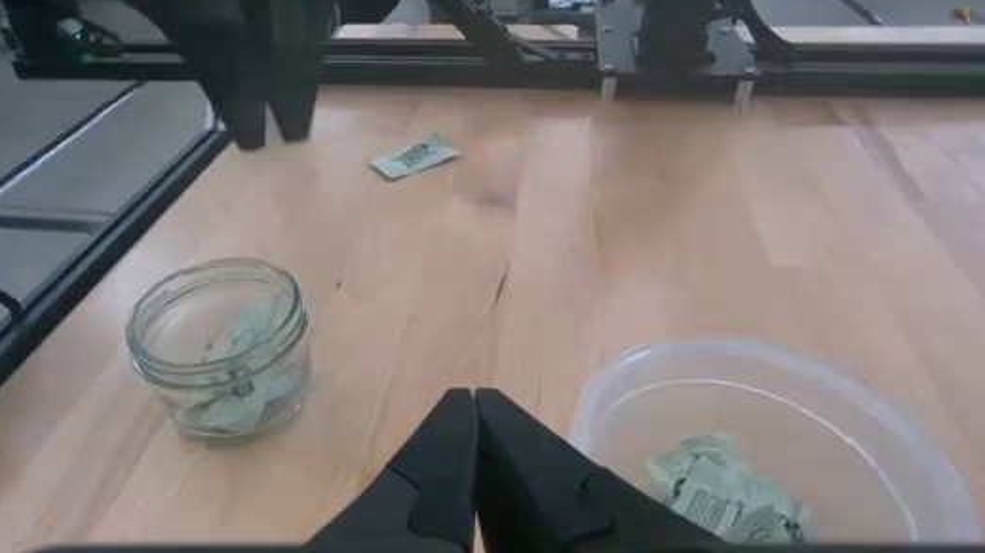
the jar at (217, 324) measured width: 6.5 centimeters.
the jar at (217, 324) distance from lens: 27.2 centimeters.
